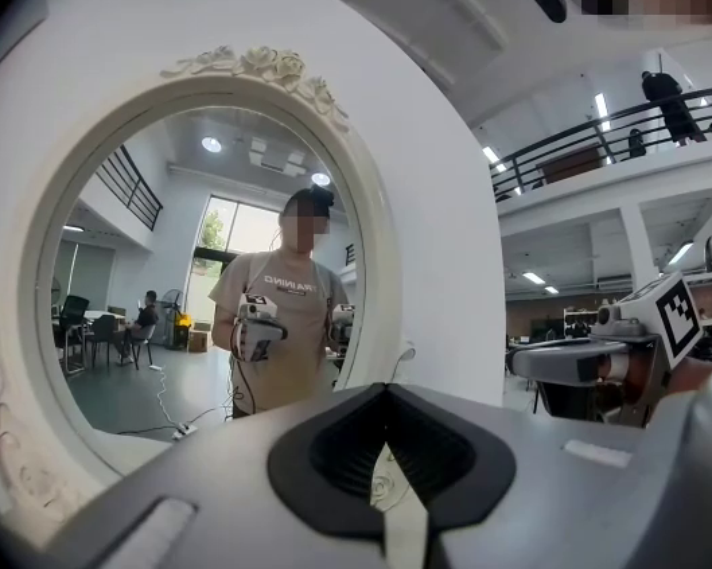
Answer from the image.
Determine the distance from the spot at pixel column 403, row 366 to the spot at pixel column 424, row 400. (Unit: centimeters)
About 20.8 cm.

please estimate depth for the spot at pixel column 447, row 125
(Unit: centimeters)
About 54.2 cm.

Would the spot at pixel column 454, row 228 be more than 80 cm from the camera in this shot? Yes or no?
No.

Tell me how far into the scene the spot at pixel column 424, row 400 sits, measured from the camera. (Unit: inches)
About 3.3 in.

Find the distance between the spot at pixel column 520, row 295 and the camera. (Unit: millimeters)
About 3955 mm.

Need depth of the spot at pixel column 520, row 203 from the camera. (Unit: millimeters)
About 1867 mm.

